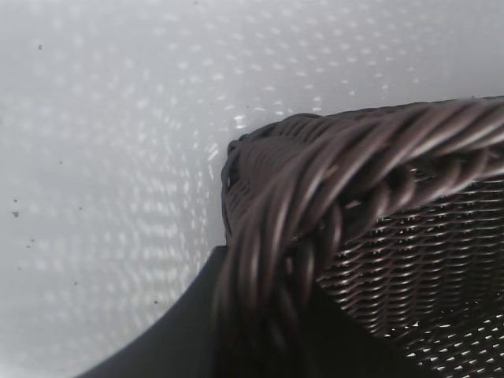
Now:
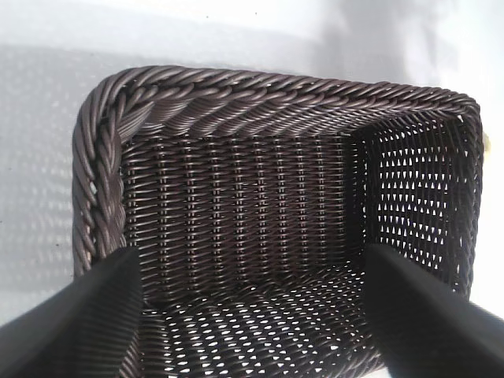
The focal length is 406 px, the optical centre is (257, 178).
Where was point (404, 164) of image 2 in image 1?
out of view
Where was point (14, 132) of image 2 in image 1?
[85, 155]
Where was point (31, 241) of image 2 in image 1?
[123, 305]
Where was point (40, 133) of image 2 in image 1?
[124, 152]
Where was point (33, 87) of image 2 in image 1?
[108, 77]
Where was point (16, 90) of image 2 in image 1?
[80, 86]
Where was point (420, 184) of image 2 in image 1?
out of view
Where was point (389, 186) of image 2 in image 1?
out of view
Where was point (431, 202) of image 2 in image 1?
out of view
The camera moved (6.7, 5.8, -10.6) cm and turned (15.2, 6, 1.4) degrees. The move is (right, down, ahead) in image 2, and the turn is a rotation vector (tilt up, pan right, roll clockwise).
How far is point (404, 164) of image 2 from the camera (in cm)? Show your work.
In image 1: out of view, so can't triangulate
Depth ≈ 34.1 cm
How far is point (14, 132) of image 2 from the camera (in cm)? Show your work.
In image 1: (85, 155)
Lens distortion: small
With the camera's turn undone = (85, 155) rotated by (-15.2, -6, -1.4) degrees = (28, 271)
Disparity in y = 271 - 132 = 139 px
Pixels from centre = 271 - 178 = 93 px
Depth = (focal length * move down - pixels from centre * move ahead) / disparity = (406 * 5.8 - 93 * (-10.6)) / 139 = (2354.8 - (-985.8)) / 139 = 3340.6 / 139 = 24.0 cm
